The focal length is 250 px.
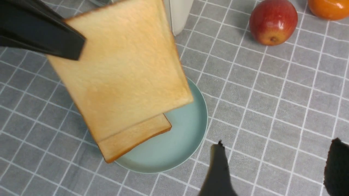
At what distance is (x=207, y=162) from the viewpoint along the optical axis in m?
0.41

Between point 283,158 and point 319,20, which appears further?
point 319,20

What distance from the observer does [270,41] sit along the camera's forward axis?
44.3cm

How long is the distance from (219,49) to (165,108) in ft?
0.84

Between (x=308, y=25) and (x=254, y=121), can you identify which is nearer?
(x=254, y=121)

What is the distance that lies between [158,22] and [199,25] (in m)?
0.28

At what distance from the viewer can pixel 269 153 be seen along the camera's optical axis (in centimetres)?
40.5

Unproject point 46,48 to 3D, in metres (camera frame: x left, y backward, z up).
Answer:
(0.112, -0.209, 0.046)

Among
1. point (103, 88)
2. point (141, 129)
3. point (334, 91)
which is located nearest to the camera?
point (103, 88)

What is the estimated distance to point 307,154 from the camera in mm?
401

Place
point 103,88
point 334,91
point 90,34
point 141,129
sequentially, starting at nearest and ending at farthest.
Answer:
point 90,34 → point 103,88 → point 141,129 → point 334,91

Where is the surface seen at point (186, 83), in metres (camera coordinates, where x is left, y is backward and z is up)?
(-0.007, -0.263, 0.020)

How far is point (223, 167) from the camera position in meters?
0.09

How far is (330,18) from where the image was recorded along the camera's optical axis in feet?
1.55

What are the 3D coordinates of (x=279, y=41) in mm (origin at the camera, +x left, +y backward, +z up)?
(-178, -440, 108)

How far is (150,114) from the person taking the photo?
268 mm

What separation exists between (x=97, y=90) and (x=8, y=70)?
0.35m

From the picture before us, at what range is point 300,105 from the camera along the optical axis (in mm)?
432

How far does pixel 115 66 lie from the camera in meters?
0.25

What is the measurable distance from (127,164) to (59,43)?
24.0 cm

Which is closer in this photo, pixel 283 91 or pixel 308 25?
pixel 283 91

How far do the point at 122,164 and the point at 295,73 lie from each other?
0.34m

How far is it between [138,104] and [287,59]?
0.33 meters
